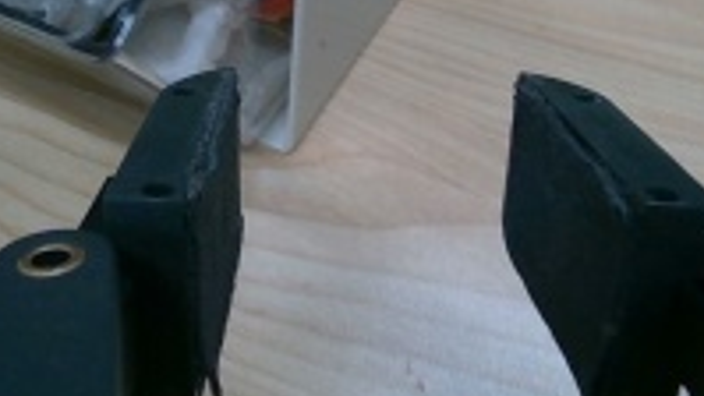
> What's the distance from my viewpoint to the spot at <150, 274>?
7.6 centimetres
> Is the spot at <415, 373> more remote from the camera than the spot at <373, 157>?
No
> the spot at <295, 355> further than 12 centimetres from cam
Yes
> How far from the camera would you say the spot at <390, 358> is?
18.5 centimetres
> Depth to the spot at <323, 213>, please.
20.7 centimetres
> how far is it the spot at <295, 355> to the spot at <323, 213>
4.0 centimetres
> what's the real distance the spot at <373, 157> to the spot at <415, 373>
6.2 centimetres
